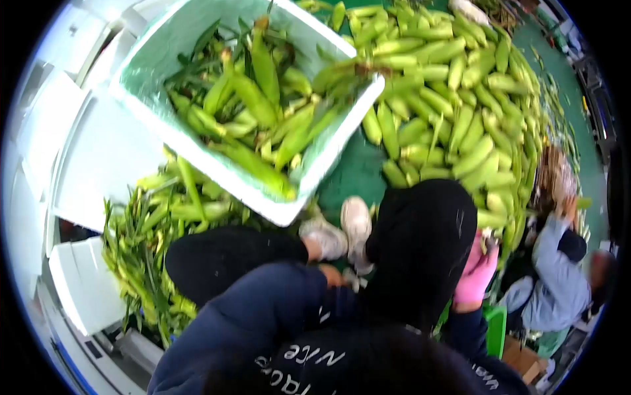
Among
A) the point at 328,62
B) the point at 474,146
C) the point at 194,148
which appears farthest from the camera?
the point at 474,146

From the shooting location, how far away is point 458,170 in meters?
0.515

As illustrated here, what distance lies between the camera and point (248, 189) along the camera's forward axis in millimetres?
392

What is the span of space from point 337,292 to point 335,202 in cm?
37.6

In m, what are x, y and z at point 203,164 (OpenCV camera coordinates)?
(-0.222, -0.065, 0.355)

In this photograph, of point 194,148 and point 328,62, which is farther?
point 328,62

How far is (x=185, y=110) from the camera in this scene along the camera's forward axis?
1.417ft

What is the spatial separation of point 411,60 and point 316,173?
22.71 inches

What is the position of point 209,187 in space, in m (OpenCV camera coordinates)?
(-0.342, -0.030, 0.595)

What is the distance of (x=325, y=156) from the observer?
1.432 ft

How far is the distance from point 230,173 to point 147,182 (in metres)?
0.411

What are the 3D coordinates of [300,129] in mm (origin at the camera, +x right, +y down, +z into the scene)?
(-42, -189, 547)

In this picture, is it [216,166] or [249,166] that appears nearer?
[216,166]

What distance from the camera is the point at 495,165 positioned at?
458 millimetres

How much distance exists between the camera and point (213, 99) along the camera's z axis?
0.451m

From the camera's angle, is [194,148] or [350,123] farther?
[350,123]

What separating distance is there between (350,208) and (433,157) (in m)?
0.341

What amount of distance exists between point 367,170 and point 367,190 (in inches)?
2.84

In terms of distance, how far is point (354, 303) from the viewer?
362mm

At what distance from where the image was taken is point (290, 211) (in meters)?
0.439

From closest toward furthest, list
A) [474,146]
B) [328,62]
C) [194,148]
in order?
[194,148]
[328,62]
[474,146]

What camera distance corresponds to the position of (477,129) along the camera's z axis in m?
0.482

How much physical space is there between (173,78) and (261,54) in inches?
12.44
